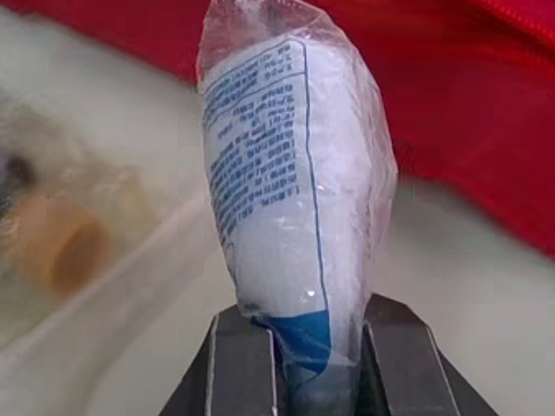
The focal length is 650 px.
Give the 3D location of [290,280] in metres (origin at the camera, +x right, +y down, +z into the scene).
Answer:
(0.001, 0.009, 0.076)

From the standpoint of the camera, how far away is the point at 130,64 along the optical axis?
177 millimetres

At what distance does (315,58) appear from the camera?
0.299 feet

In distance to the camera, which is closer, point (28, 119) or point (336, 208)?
point (336, 208)

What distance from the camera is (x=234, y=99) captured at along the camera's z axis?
91 millimetres

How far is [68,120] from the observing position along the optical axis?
0.546 feet

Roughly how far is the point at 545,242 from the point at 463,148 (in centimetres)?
2.7

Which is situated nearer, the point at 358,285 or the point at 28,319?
the point at 358,285

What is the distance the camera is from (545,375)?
0.422 ft

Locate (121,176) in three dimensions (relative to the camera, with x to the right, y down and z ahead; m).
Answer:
(-0.037, -0.007, 0.150)

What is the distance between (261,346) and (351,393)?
1.2 centimetres

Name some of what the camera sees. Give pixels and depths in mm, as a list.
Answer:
- white plastic-wrapped packet (293, 163): 83 mm

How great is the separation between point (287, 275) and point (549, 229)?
8.8cm

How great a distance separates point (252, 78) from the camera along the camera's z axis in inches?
3.60

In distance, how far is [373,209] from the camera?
87 mm

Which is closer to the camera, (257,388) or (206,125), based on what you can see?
(257,388)

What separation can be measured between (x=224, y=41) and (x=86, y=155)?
0.212ft

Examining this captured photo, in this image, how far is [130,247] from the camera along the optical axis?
144mm
